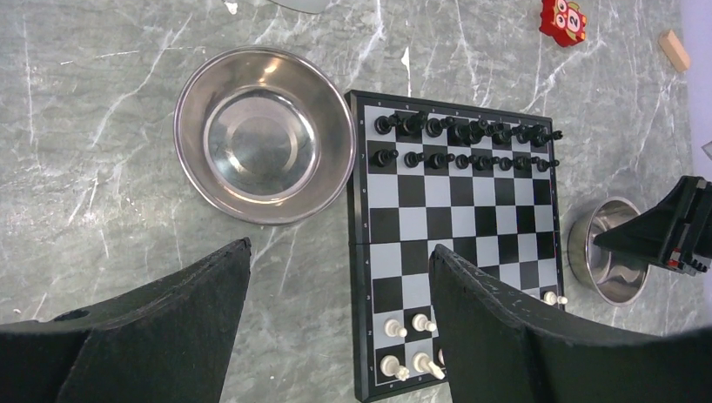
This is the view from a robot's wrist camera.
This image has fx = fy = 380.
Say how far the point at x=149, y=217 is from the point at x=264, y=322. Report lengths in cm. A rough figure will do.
The distance is about 12 cm.
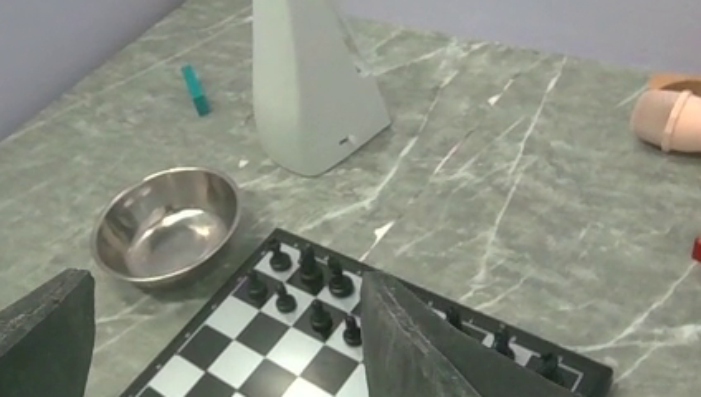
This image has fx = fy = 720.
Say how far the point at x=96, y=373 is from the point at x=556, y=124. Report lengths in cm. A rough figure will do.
The distance is about 46 cm.
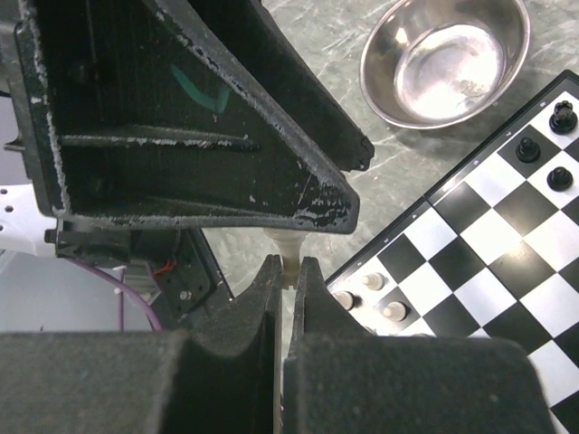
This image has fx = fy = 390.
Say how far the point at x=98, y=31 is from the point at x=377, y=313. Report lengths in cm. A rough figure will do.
The distance is about 29 cm.
